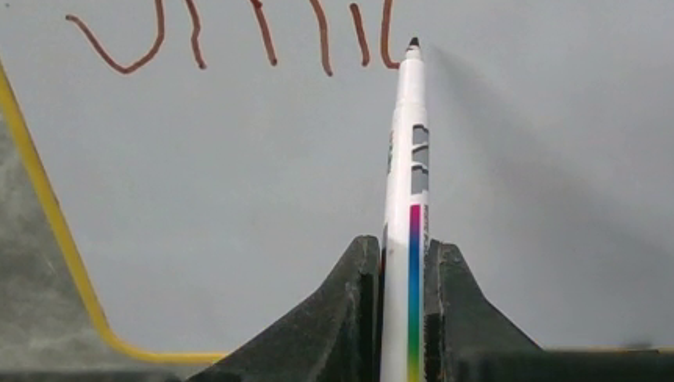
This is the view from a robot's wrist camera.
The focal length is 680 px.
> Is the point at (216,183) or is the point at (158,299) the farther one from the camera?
the point at (158,299)
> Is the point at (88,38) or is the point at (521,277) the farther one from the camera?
the point at (521,277)
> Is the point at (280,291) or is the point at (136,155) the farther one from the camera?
the point at (280,291)
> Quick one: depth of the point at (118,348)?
roughly 34 centimetres
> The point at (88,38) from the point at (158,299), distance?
roughly 13 centimetres
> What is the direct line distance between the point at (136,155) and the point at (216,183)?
roughly 3 centimetres
